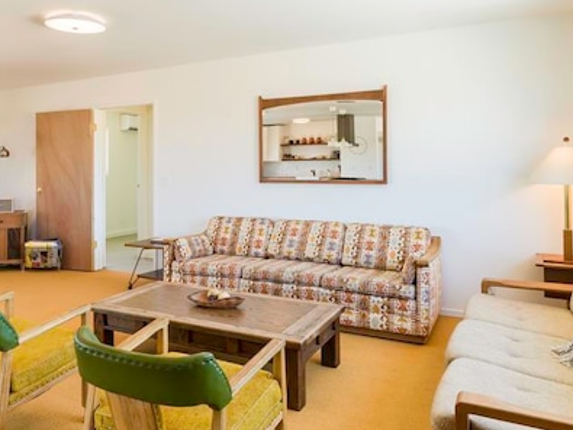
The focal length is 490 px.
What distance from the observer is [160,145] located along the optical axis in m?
5.45

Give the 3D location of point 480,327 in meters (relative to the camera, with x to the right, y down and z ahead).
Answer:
(0.97, 0.57, 2.58)

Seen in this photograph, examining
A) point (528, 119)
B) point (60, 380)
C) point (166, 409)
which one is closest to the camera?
point (166, 409)

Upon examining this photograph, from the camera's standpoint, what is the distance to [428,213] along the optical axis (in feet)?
14.3

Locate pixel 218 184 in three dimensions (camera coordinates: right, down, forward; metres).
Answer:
(-0.74, -0.33, 5.20)

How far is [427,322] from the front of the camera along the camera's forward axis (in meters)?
3.56

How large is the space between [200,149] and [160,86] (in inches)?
35.9

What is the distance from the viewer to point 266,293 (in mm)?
3993

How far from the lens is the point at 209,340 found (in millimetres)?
2754

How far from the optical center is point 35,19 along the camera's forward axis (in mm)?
3577

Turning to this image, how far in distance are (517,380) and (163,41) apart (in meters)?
3.75

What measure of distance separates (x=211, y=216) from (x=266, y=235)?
3.00ft

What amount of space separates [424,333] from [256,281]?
4.36 ft

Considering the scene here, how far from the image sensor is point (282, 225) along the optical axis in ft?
15.1

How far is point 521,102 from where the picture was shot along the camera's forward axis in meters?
4.02

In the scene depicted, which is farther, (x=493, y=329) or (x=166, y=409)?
(x=493, y=329)

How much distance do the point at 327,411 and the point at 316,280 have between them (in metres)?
1.37

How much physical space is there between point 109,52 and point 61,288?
2466 mm

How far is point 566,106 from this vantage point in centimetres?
392

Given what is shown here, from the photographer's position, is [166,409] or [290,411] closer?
[166,409]

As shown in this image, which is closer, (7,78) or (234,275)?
(234,275)

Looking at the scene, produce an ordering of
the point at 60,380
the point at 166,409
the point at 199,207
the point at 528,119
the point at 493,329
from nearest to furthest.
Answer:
the point at 166,409, the point at 60,380, the point at 493,329, the point at 528,119, the point at 199,207

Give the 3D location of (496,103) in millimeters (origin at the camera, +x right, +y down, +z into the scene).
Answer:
(1669, -898, 4087)
